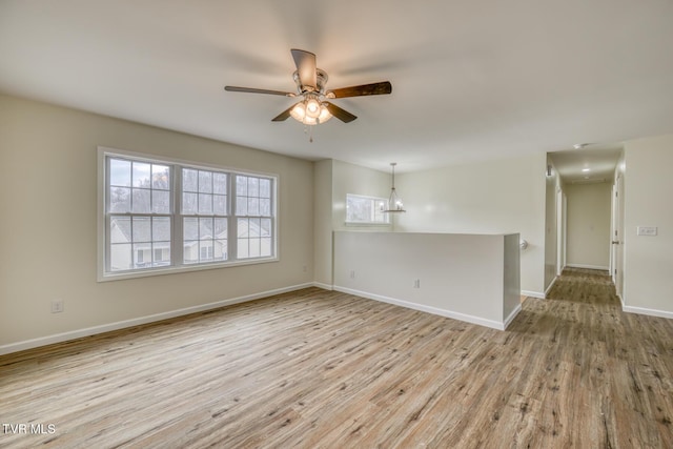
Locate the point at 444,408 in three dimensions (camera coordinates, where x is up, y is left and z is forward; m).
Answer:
(-1.35, -0.79, 2.03)

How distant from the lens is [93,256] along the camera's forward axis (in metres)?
3.25

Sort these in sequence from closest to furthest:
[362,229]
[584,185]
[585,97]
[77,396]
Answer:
1. [77,396]
2. [585,97]
3. [362,229]
4. [584,185]

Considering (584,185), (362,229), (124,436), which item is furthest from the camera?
(584,185)

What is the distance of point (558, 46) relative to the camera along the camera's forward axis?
6.36 ft

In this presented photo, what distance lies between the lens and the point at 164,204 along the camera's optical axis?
385cm

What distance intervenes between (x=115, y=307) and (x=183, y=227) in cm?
125

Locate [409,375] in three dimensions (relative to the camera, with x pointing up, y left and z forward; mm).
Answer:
(-1342, -648, 2457)

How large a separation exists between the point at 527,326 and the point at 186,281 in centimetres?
468

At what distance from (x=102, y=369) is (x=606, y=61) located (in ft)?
16.1

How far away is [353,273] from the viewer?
5.11 m

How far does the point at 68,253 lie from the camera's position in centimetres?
310

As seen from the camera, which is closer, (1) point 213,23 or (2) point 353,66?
(1) point 213,23

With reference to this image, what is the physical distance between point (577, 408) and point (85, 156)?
17.2ft

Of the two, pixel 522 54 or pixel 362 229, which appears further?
pixel 362 229

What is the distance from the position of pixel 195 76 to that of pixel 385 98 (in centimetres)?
175

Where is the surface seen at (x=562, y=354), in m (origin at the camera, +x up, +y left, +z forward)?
(-1.33, -2.30, 2.83)

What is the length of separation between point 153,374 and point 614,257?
8.52 metres

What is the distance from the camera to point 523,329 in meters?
3.50

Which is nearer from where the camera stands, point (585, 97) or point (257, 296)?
point (585, 97)

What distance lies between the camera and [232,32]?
1.83 m

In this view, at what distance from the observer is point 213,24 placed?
69.8 inches

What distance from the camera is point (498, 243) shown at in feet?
11.4
